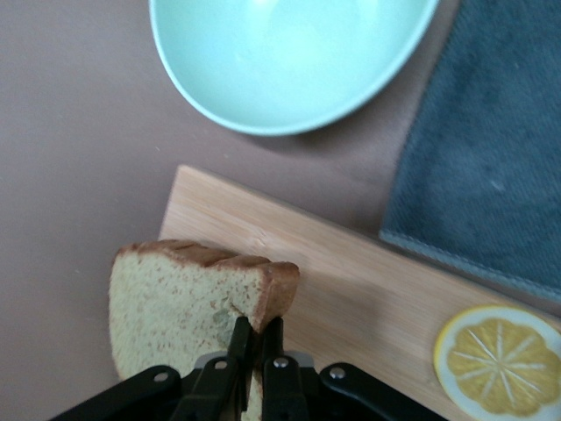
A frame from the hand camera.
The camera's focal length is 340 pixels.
### What's the depth to point (406,366)?
17.6 centimeters

### between point (237,146) and the towel seen at (492,159) which is further from camera
Point (237,146)

### How far is the mint bowl seen at (280,61) from where the picture was taken?
18.9 centimeters

### The towel seen at (492,159) and point (406,366): distance?
11.2 centimeters

